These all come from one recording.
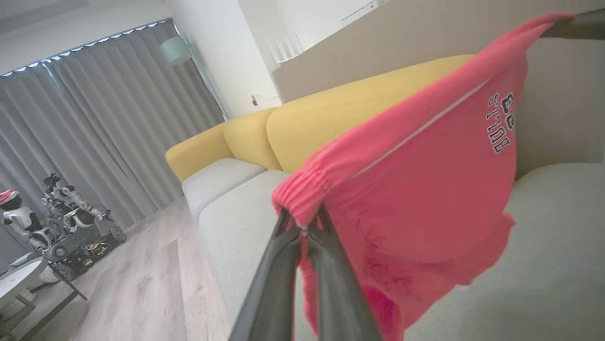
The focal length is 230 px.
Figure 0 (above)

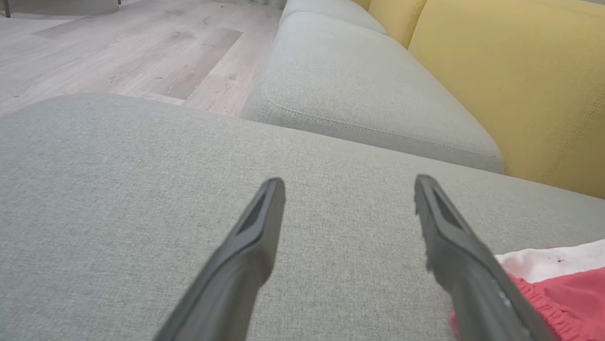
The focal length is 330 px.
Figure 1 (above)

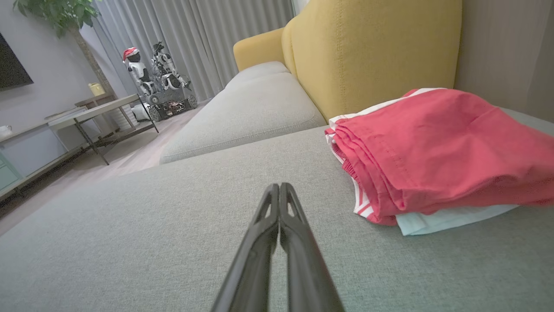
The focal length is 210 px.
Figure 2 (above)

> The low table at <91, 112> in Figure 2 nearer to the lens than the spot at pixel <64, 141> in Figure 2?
yes
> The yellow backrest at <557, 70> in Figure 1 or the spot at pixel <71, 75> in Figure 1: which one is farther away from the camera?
I think the spot at pixel <71, 75> in Figure 1.
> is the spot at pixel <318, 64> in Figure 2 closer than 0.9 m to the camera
yes
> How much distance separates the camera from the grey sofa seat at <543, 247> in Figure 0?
Maybe 0.37 m.
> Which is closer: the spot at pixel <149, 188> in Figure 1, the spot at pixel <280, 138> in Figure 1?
the spot at pixel <149, 188> in Figure 1
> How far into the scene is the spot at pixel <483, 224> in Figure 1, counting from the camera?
0.33 m or so.
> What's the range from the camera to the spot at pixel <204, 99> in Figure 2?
Roughly 3.72 m.
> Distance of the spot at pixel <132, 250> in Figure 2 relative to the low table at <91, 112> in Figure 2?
About 2.15 m.
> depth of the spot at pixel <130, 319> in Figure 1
The camera is 0.20 m from the spot at pixel <130, 319> in Figure 1.
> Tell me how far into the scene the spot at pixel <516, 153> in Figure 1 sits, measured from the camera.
Maybe 0.69 m.
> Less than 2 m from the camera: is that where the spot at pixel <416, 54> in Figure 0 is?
yes
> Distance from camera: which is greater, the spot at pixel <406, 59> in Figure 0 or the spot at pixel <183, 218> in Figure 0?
That would be the spot at pixel <183, 218> in Figure 0.
